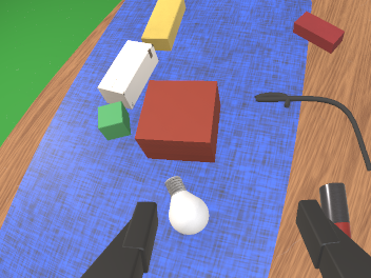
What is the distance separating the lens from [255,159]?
26.6 cm

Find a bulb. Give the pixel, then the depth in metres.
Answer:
(186, 209), 0.226 metres

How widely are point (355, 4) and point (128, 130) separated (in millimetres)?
309

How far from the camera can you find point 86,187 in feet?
0.922

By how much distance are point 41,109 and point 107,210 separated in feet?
0.494

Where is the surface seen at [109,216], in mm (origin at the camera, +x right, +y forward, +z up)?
(-66, 265, -67)

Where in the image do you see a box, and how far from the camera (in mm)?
[128,74], 299 mm

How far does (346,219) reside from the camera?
0.687 ft

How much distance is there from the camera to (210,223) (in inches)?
9.75

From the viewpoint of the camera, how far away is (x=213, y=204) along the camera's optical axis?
0.255 meters

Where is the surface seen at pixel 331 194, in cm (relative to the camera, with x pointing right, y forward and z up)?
(10.8, 22.0, -4.3)

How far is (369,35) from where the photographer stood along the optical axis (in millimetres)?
307

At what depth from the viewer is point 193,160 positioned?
274 mm

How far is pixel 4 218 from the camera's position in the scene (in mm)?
280

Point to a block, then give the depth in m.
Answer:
(179, 120), 0.252 m
